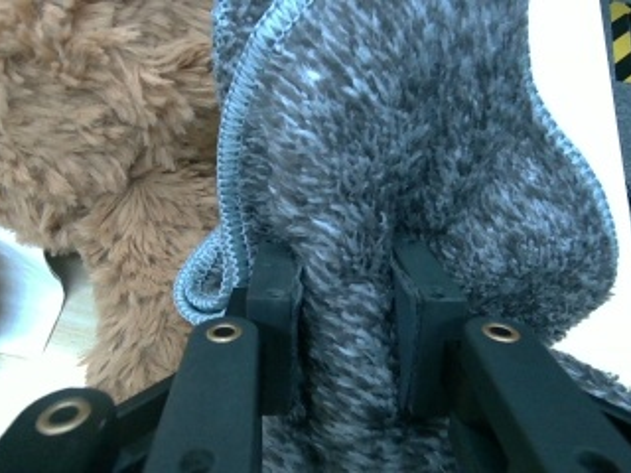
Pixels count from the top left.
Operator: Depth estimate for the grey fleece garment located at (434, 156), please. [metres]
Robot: Roughly 0.091m from the viewpoint.
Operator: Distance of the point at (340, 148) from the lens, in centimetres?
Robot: 8.1cm or so.
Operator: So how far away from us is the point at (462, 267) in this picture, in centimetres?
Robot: Approximately 10.0cm.
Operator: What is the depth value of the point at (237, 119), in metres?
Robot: Its depth is about 0.086m.
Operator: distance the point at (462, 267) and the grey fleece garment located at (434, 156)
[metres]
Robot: Best guess: 0.027m.
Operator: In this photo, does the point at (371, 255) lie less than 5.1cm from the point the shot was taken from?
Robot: No.
